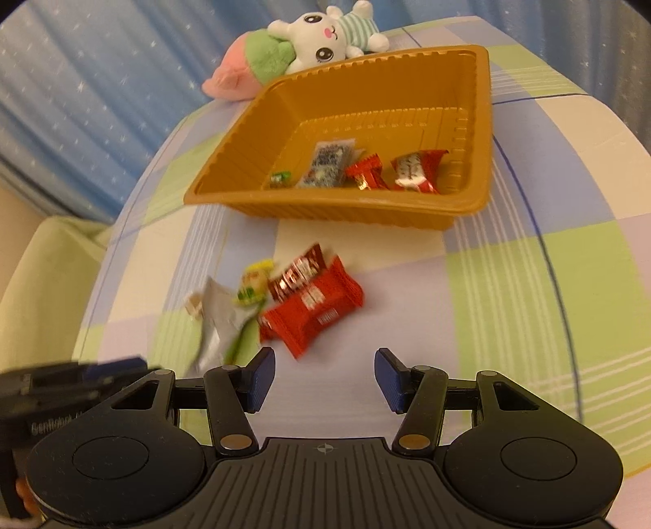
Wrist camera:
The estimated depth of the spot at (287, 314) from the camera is 8.1 inches.
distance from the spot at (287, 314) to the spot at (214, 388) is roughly 4.9 inches
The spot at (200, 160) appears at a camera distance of 18.1 inches.
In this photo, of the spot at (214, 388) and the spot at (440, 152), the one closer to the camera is the spot at (214, 388).
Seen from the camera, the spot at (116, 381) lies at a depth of 6.2 inches.
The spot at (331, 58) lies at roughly 16.2 inches from the camera.
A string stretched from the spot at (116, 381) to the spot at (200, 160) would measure 16.3 inches.
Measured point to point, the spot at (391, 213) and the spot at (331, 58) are 15.3 inches apart.
